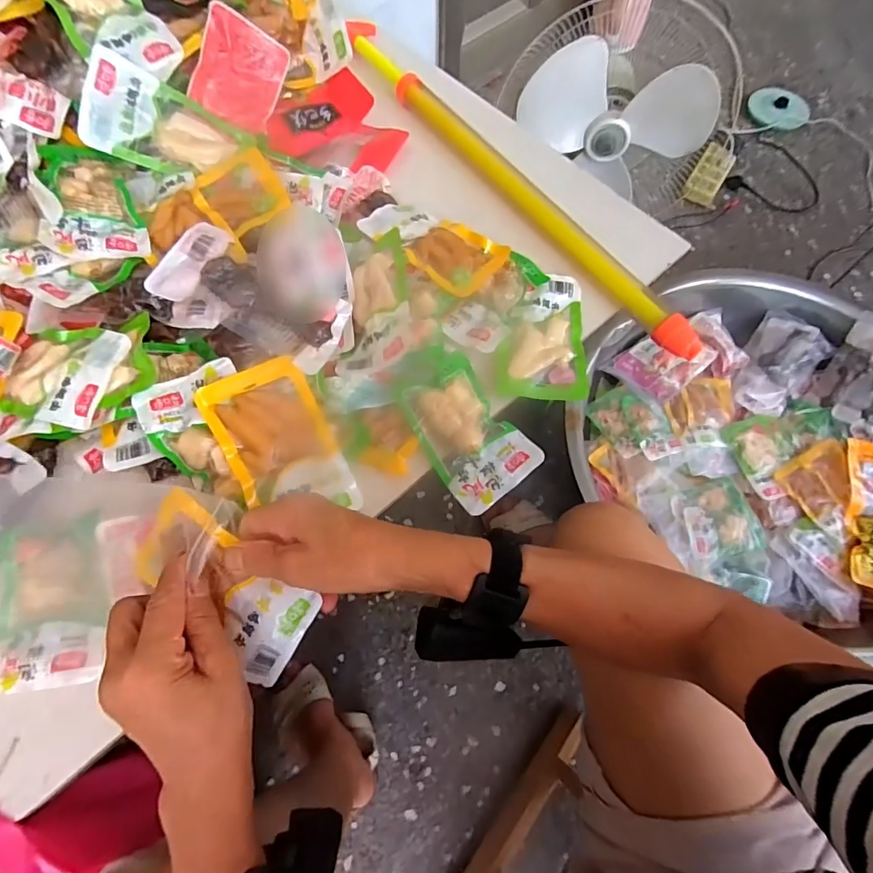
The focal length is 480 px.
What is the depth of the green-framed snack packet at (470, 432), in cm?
40.0
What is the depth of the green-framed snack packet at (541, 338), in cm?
44.9
